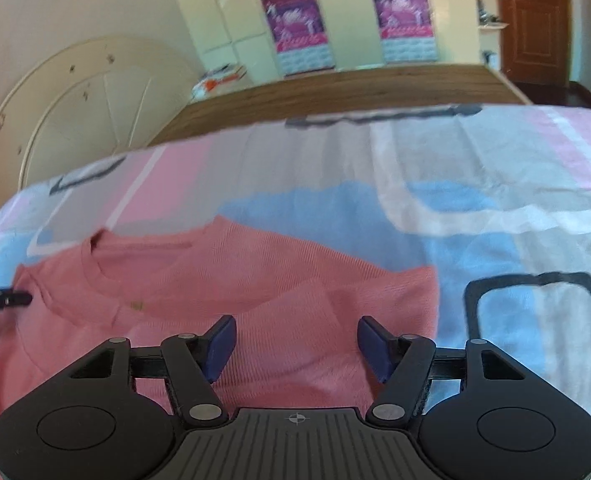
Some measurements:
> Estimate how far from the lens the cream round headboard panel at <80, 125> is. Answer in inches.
43.8 inches
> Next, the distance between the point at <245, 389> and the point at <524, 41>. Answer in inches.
123.0 inches
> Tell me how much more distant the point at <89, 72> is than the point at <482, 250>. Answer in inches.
36.6 inches
